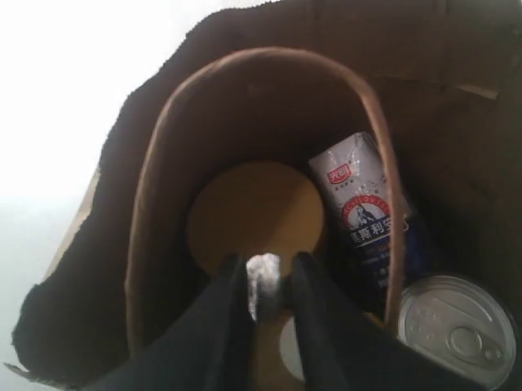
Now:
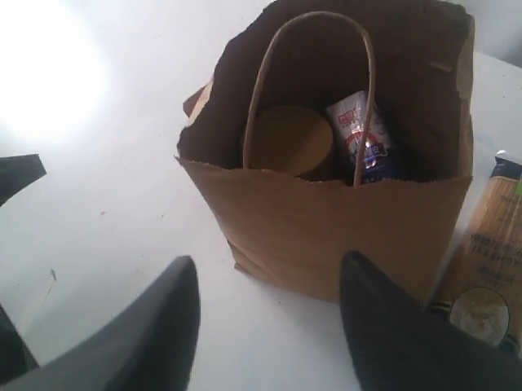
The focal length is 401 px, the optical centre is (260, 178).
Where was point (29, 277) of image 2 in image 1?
out of view
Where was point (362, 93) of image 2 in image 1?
[359, 137]
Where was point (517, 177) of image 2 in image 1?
out of view
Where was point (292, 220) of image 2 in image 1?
out of view
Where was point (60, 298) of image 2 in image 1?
out of view
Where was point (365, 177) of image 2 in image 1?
[378, 266]
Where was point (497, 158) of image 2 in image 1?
out of view
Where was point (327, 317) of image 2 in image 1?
out of view
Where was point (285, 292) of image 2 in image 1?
out of view
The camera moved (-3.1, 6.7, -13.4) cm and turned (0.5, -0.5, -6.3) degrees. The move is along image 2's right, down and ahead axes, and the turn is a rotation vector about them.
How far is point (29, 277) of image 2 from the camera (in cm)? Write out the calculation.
In image 1: out of view, so can't triangulate
Depth by eye ≈ 52.5 cm
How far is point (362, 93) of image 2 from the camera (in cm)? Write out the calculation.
In image 1: (359, 137)
Lens distortion: small
Corrected for the turn = (359, 137) rotated by (-0.5, 0.5, 6.3) degrees = (366, 152)
Disparity in y = 152 − 93 = 59 px
Pixels from centre = 152 − 178 = -26 px
Depth = (focal length × move down − pixels from centre × move ahead) / disparity = (401 × 6.7 − (-26) × (-13.4)) / 59 = (2686.7 − 348.4) / 59 = 2338.3 / 59 = 39.6 cm
